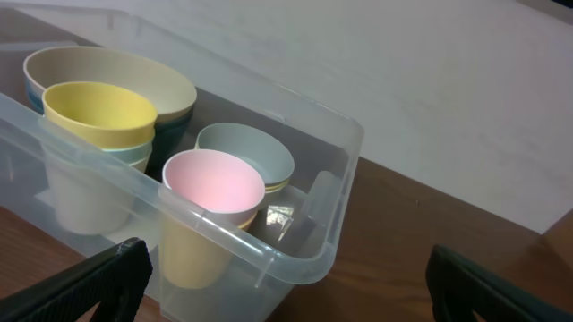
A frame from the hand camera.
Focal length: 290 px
The alignment correction needed for the large beige bowl at (56, 65) in the gripper's frame is 24.6 cm to the left and 3.5 cm up.
The straight-line distance between the gripper tips and the container at (281, 253) is 4.2 cm.
The remaining forward travel before the fingers are even with the large beige bowl at (56, 65) is 24.9 cm.
The left/right gap between the gripper fingers and the pink bowl at (208, 174) measures 6.1 cm to the left.
